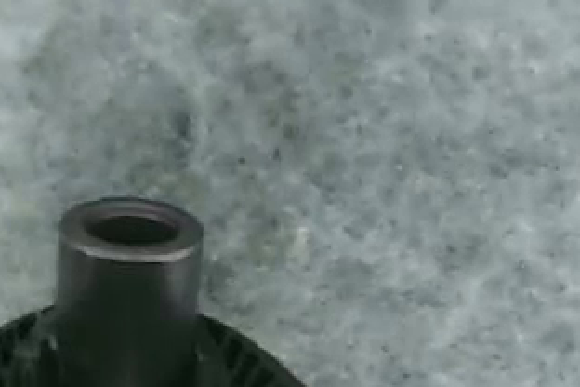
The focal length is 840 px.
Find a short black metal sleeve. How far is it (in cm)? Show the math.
Location: (127, 294)
Edge pixels: (49, 342), (198, 341)
Size in the image = sqrt((198 - 49)**2 + (342 - 341)**2) = 149 px
Physical size ~ 2.0 cm
Depth = focal length * physical size / size in the image = 840 * 2.0 / 149 = 11.3 cm
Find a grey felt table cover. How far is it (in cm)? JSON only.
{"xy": [458, 34], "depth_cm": 12.6}
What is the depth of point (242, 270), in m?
0.13
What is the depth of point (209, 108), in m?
0.12
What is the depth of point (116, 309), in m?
0.10
